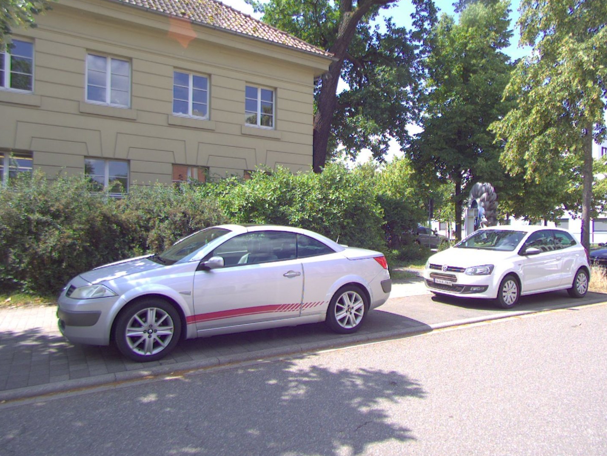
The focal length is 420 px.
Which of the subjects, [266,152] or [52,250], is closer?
[52,250]

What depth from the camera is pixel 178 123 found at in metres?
14.0

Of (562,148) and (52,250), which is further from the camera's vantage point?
(562,148)

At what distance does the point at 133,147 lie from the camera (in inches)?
527

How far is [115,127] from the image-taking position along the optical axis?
13121 mm

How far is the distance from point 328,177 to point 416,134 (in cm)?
1537

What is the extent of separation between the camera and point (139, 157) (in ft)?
44.2

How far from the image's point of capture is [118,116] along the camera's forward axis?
13.1 m

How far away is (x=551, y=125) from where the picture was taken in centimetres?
1079

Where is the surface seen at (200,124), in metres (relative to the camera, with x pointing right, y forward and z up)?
(-3.56, 14.47, 3.45)

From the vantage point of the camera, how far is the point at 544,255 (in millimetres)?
8140

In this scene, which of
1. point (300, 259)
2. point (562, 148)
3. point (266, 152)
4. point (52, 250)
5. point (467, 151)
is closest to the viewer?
point (300, 259)

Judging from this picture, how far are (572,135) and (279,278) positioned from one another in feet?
29.3

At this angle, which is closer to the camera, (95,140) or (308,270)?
(308,270)

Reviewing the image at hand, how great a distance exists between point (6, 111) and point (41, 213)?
5749mm

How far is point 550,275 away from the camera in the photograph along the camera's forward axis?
818 cm

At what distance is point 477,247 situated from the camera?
312 inches

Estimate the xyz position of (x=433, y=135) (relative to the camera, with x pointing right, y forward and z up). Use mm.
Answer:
(6582, 21057, 4483)

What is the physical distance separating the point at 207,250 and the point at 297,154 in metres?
12.0

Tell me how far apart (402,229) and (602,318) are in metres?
10.7

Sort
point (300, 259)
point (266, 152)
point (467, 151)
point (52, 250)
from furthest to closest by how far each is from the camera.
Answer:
1. point (467, 151)
2. point (266, 152)
3. point (52, 250)
4. point (300, 259)

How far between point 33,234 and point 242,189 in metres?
4.49

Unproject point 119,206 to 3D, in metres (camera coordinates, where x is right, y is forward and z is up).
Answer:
(-4.08, 9.31, 0.47)
